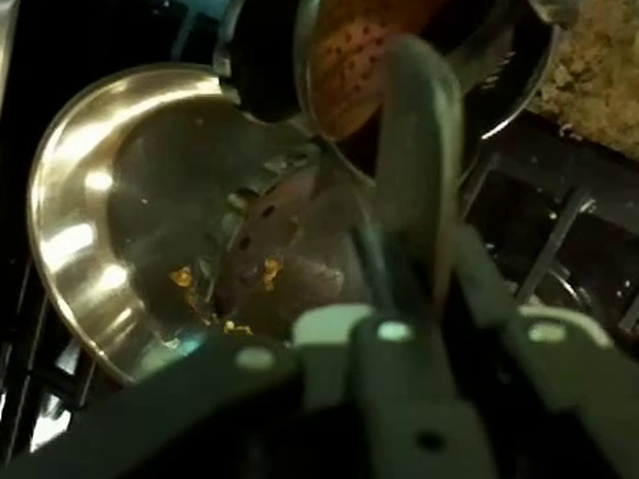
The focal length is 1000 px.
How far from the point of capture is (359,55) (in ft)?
1.217

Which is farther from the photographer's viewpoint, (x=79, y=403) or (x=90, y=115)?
(x=79, y=403)

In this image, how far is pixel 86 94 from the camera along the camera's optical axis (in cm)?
64.1

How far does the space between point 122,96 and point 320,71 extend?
32.2cm

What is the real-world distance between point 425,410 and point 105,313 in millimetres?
641

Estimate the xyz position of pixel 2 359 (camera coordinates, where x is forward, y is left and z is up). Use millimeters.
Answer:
(844, 273, -103)

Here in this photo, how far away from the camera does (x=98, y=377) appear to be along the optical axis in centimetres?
80.8

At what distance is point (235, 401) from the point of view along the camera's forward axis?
113 millimetres

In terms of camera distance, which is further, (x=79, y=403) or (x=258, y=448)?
(x=79, y=403)

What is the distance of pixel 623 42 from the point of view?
1.902 ft

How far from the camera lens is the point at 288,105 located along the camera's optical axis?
0.389 metres

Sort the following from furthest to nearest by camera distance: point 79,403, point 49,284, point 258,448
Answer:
point 79,403
point 49,284
point 258,448

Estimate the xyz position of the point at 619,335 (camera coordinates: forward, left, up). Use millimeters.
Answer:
(635, -183, -58)

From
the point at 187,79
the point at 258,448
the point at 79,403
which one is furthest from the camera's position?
the point at 79,403

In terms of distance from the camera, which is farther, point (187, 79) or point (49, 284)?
point (49, 284)

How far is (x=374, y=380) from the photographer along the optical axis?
4.54 inches

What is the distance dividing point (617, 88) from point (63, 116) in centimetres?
34.6

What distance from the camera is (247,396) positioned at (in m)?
0.115

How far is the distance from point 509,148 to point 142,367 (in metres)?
0.317

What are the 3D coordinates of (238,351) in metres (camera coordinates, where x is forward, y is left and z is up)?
(0.124, 0.010, -0.014)

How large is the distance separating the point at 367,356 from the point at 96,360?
0.638m

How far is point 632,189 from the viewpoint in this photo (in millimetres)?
589

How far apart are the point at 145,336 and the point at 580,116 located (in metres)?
0.345
